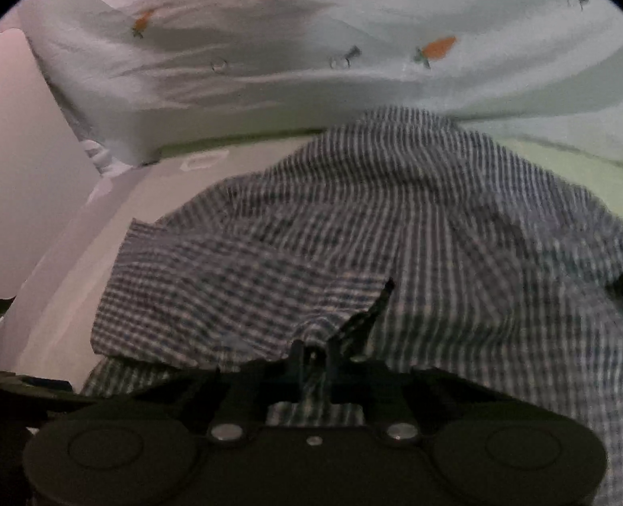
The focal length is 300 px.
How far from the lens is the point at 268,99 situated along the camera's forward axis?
0.428 m

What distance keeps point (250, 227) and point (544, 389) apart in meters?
0.282

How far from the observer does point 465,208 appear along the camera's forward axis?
0.244 metres

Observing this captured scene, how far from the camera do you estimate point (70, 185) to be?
19.84 inches

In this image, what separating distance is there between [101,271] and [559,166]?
68.1 cm

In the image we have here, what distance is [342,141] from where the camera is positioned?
34.9 cm

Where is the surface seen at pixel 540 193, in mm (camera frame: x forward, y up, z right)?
(251, 69, 245)

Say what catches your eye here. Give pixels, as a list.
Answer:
- shirt (351, 243)

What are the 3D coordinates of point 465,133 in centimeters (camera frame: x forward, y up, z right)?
(34.1, 16.3, 20.2)

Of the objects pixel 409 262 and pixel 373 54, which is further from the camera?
pixel 373 54

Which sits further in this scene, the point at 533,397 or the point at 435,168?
the point at 435,168

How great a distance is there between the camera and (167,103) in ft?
1.478

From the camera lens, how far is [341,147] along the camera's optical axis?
0.340 m

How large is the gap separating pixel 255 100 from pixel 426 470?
0.496 meters

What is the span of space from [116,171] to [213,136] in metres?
0.293

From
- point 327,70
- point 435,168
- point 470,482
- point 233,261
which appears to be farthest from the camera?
point 327,70

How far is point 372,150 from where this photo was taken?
0.325 meters

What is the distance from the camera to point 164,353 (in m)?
0.193
